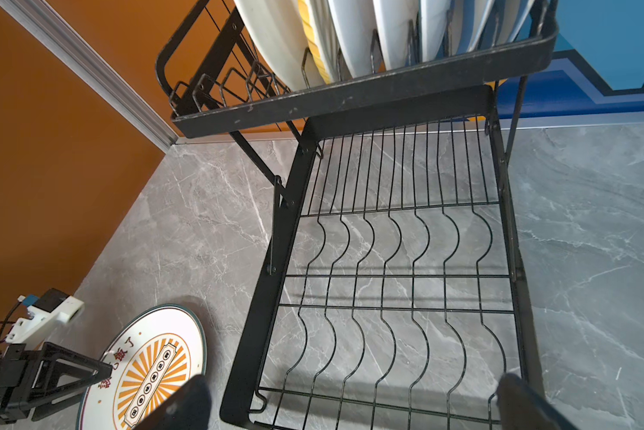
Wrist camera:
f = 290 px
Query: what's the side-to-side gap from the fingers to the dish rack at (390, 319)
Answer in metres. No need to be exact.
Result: Looks like 0.04 m to the right.
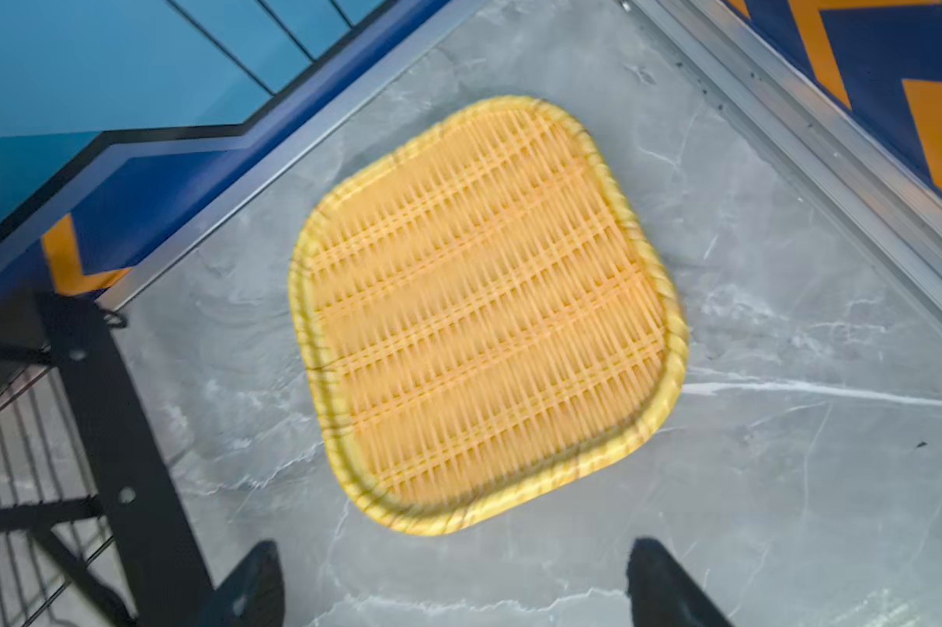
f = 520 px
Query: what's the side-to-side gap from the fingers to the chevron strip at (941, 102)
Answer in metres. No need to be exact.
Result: Looks like 0.23 m to the right.
